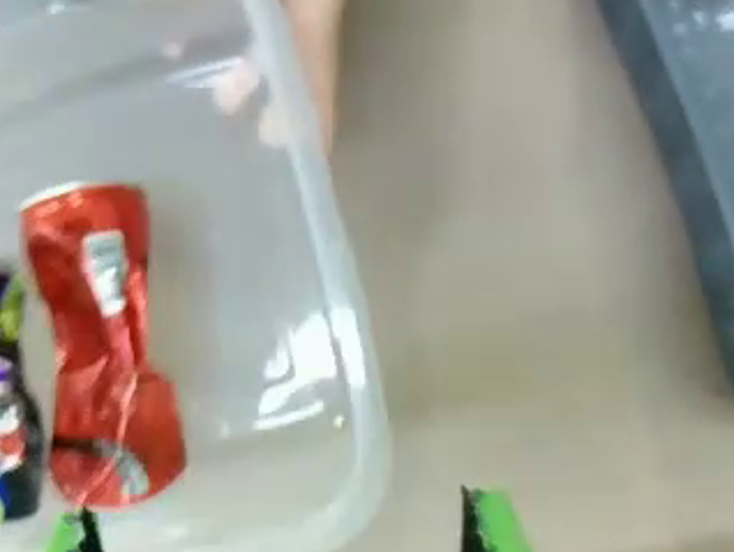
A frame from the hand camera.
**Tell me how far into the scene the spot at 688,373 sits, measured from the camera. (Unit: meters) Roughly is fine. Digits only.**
0.40

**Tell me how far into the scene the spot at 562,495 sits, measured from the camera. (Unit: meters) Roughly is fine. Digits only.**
0.41

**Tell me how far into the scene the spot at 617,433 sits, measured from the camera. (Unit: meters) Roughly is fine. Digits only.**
0.40

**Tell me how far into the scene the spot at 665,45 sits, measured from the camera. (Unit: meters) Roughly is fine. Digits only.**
0.29

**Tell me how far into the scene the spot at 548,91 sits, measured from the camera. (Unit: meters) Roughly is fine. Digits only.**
0.41

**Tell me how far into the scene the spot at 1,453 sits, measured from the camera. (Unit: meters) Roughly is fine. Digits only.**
0.31

